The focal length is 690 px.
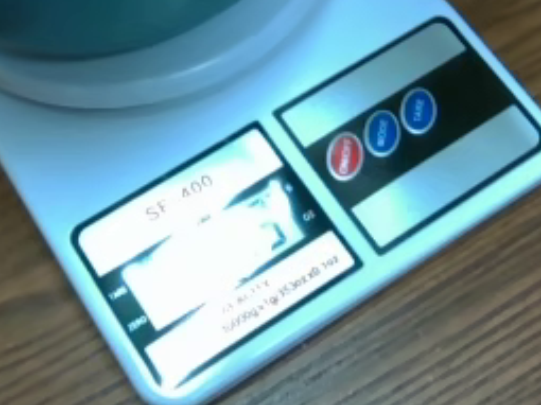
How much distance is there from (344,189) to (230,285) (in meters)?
0.046

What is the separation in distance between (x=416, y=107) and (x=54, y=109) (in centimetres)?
11.5

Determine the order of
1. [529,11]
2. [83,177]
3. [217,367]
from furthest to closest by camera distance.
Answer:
[529,11] → [83,177] → [217,367]

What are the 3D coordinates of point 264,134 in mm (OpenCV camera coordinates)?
(-2, -21, 216)

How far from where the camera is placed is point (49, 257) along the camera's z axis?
8.65 inches

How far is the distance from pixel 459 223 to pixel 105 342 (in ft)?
0.372

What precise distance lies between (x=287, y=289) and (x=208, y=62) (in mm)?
72

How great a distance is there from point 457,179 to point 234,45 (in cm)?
7.9

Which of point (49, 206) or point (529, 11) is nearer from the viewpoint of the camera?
point (49, 206)

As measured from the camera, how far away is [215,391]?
0.187 metres

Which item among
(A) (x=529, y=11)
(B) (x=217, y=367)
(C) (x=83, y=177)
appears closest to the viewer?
(B) (x=217, y=367)

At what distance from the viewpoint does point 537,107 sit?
226mm

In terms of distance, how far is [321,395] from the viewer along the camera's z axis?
0.657 ft

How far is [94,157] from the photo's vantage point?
211 millimetres

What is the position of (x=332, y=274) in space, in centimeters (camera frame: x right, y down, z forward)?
(1.7, 2.1, 20.1)

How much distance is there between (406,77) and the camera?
0.744 ft

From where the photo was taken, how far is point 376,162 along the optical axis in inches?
8.49

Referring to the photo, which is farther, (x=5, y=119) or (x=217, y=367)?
(x=5, y=119)

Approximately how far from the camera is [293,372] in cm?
20.3

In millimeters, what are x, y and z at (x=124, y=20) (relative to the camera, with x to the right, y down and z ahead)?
(-38, -46, 177)

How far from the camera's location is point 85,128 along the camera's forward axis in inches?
8.48

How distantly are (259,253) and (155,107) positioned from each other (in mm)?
58

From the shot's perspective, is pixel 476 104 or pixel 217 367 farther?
pixel 476 104
